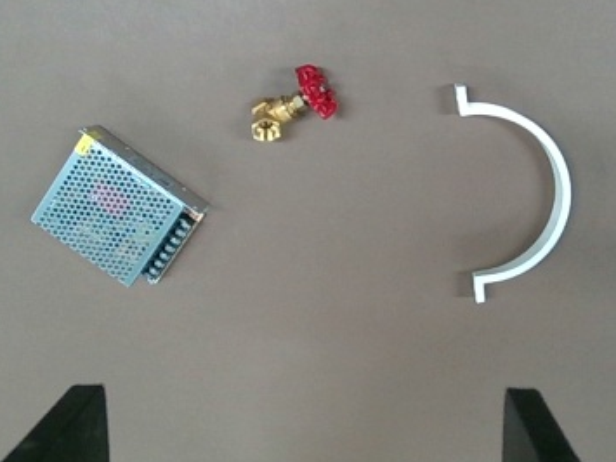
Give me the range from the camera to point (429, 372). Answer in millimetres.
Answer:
666 millimetres.
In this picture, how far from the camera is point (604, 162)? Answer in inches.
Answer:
23.3 inches.
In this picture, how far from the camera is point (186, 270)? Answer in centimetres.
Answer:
66.5 centimetres.
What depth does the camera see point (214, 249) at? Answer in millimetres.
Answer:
656 millimetres.
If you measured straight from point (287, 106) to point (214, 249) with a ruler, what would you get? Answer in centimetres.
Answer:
16.2 centimetres.
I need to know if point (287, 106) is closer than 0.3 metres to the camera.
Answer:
No.
